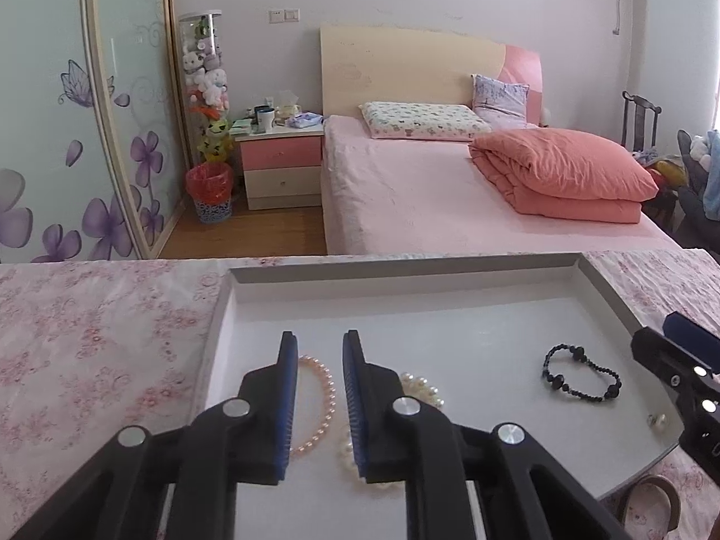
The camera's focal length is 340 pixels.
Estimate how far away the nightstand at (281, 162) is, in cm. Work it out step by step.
Physical size ≈ 46.7 cm
Opposite edges: (279, 125), (284, 207)
Size in pixels = √((284 - 279)² + (207 - 125)²) = 82 px
Depth = focal length · physical size / size in pixels = 340 · 46.7 / 82 = 193.6 cm
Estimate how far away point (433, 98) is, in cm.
187.8
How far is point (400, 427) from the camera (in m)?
0.072
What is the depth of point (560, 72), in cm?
177.6
